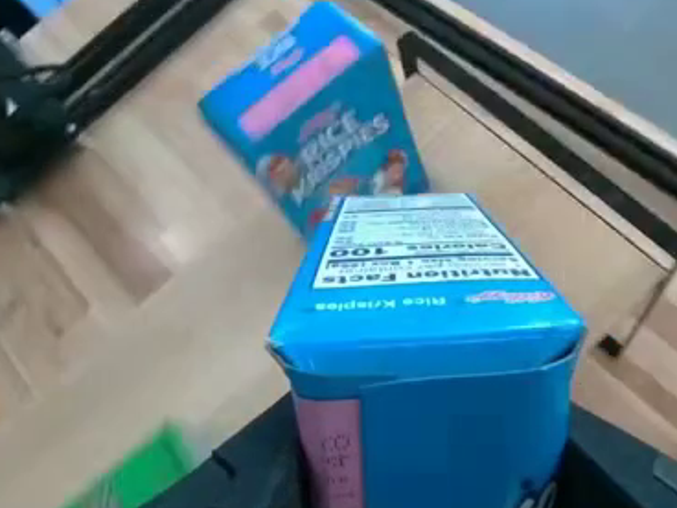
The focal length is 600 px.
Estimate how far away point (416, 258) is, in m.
0.100
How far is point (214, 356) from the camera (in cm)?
34.2
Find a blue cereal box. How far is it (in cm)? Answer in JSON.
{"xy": [425, 337], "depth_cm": 7.2}
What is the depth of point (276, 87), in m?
0.232
